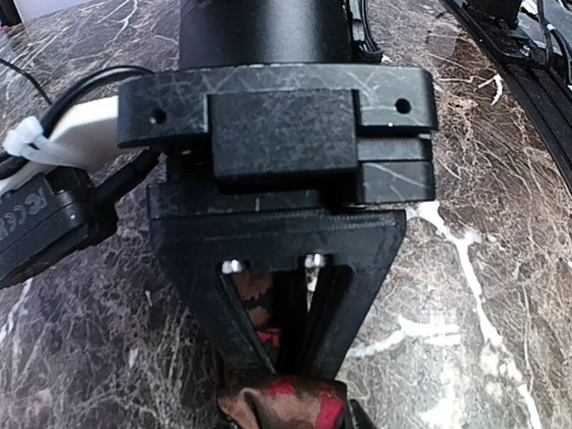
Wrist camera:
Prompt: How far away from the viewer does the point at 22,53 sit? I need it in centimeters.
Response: 34.8

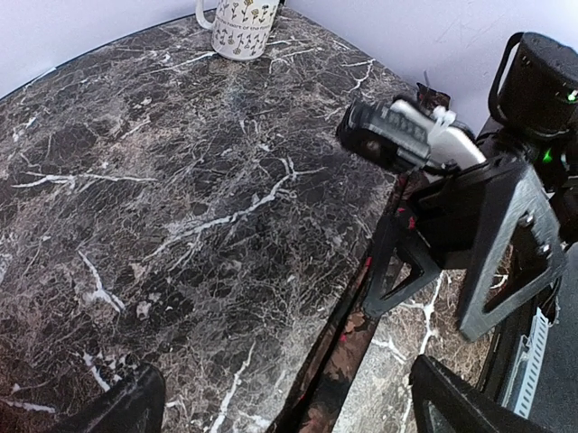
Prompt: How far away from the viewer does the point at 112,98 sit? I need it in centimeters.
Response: 33.7

